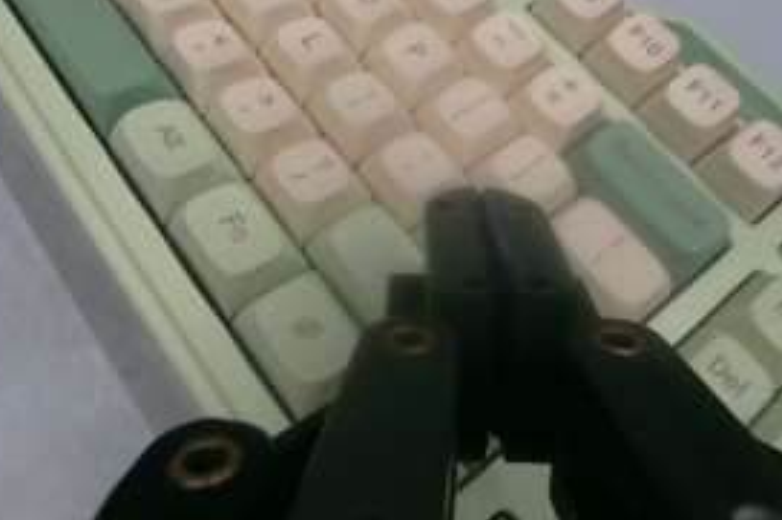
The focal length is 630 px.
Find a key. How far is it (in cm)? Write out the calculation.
Location: (424, 67)
Edges: (391, 89), (442, 38)
Span in pixels = √((442 - 391)² + (89 - 38)²) = 72 px
True span ≈ 1.7 cm
Depth = focal length × true span / span in pixels = 630 × 1.7 / 72 = 14.9 cm
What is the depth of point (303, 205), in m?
0.118
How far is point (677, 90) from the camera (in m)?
0.142
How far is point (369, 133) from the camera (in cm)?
12.9
